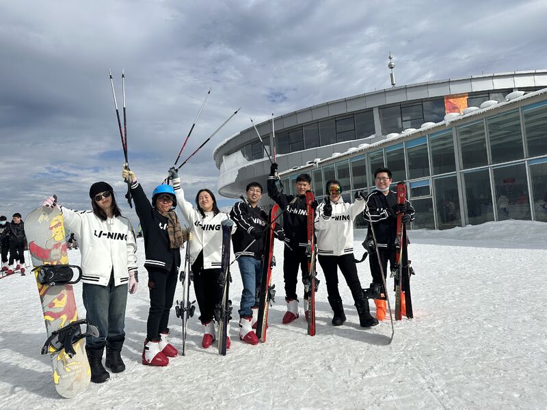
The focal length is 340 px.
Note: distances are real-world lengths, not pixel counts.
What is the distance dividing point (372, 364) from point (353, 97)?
27307mm

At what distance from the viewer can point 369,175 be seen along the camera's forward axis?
18.4 metres

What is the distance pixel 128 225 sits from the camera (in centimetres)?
343

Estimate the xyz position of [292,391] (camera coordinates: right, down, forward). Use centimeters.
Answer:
(15, 146, 265)

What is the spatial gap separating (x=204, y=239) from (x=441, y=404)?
105 inches

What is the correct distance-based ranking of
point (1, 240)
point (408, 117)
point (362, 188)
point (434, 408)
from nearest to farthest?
point (434, 408) < point (1, 240) < point (362, 188) < point (408, 117)

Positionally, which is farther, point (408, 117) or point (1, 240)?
point (408, 117)

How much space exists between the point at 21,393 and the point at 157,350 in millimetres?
1126

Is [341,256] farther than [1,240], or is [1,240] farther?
[1,240]

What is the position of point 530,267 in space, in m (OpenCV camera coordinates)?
(4.95, 1.20, 6.51)

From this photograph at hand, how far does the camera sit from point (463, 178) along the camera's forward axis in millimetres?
14148

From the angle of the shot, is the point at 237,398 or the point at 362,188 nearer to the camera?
the point at 237,398

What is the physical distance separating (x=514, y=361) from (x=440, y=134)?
14.0 m

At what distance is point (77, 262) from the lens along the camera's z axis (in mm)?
14242

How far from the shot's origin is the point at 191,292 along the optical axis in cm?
704

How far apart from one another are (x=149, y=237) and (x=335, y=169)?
58.7 feet

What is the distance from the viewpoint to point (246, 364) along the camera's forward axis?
10.6 feet

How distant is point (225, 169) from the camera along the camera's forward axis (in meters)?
38.0

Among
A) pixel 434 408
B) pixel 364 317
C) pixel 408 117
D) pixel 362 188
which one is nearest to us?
pixel 434 408

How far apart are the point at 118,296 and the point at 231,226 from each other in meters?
1.33

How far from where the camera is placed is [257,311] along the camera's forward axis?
4.20m

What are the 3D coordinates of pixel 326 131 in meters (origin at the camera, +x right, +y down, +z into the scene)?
(4.57, -6.34, 29.17)

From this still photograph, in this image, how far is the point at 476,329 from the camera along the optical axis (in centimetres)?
363
